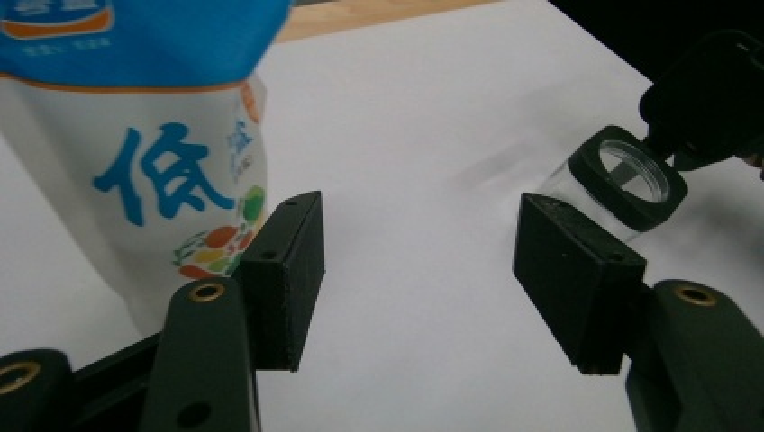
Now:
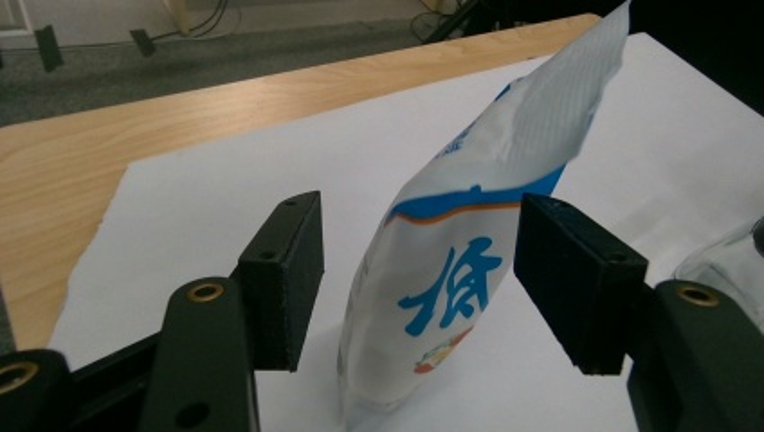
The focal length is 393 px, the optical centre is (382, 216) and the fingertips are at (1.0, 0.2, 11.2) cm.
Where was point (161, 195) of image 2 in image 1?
out of view
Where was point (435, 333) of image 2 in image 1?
[162, 224]
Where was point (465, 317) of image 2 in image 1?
[198, 210]
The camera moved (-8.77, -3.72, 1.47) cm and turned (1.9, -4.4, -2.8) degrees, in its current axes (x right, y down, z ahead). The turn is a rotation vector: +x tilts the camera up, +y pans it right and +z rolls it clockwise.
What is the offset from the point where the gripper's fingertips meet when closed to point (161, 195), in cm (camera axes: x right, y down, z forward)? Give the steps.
Match in image 1: out of view, so can't triangulate
Estimated depth ≈ 24.3 cm
Right of the camera = (x - centre x) * depth / focal length = (161 - 382) * 24.3 / 393 = -13.7 cm
Down from the camera = (y - centre y) * depth / focal length = (195 - 216) * 24.3 / 393 = -1.3 cm
From the fingertips = (right, down, depth) - fingertips = (-13.7, -1.3, 24.3) - (1.0, 0.2, 11.2) = (-14.7, -1.5, 13.1) cm
Between the fingers? no
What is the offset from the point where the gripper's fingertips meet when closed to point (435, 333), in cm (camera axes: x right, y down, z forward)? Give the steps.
Match in image 1: (162, 224)
Lens distortion: small
Corrected for the turn = (162, 224) rotated by (-1.9, 4.4, 2.8) degrees = (199, 227)
Parallax in x = 199 - 435 = -236 px
Pixels from centre = 199 - 382 = -183 px
Depth = (focal length * move right - pixels from centre * move ahead) / parallax = (393 * (-8.77) - (-183) * 1.47) / (-236) = (-3446.61 - (-269.01)) / (-236) = -3177.6 / (-236) = 13.5 cm
Right of the camera = (x - centre x) * depth / focal length = (435 - 382) * 13.5 / 393 = 1.8 cm
Down from the camera = (y - centre y) * depth / focal length = (333 - 216) * 13.5 / 393 = 4.0 cm
From the fingertips = (right, down, depth) - fingertips = (1.8, 4.0, 13.5) - (1.0, 0.2, 11.2) = (0.8, 3.8, 2.3) cm
Between the fingers? no
